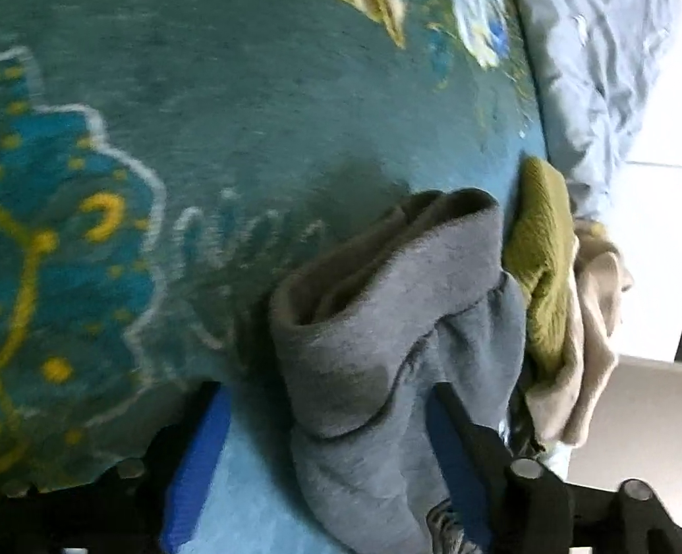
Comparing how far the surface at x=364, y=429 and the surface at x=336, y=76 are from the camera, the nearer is the surface at x=364, y=429.
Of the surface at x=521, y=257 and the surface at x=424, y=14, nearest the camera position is the surface at x=424, y=14.
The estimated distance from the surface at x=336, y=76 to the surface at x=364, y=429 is 139 mm.
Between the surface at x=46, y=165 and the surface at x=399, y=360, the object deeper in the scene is the surface at x=399, y=360.
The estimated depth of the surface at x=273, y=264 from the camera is 140 mm.
